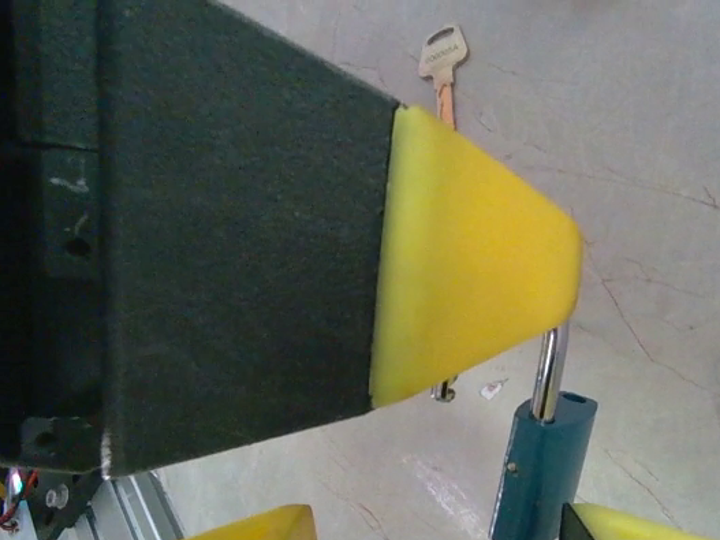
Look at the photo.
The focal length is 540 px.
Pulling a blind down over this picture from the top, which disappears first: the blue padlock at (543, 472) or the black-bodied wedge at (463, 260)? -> the black-bodied wedge
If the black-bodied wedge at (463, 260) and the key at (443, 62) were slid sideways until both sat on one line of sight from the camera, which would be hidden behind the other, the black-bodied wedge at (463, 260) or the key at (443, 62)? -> the key
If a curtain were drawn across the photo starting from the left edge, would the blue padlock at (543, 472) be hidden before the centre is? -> no
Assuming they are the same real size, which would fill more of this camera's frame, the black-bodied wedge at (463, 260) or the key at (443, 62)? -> the black-bodied wedge
